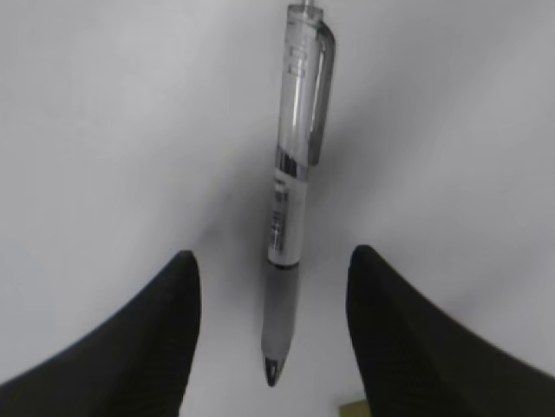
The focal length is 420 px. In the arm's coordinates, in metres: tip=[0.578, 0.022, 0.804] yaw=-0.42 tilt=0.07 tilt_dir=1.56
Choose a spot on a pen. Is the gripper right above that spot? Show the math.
Pen: pixel (309, 56)
Going straight down, the gripper lands at: (276, 238)
Gap right in the picture ~ 0.010 m
Gap up in the picture ~ 0.059 m
Picture right, in the arm's axes = (cos(yaw), sin(yaw)) = (cos(-0.42), sin(-0.42)) = (0.913, -0.408)
Picture up, in the arm's axes = (-sin(yaw), cos(yaw)) = (0.408, 0.913)
Move = gap right * picture right + gap up * picture up = 0.010 * (0.913, -0.408) + 0.059 * (0.408, 0.913) = (0.033, 0.050) m
Goal = tip + move = (0.578, 0.022) + (0.033, 0.050) = (0.611, 0.072) m
Distance to move = sqrt(0.033**2 + 0.050**2) = 0.060 m
Lined up (within 0.02 m)? 0.060 >= 0.02, so no
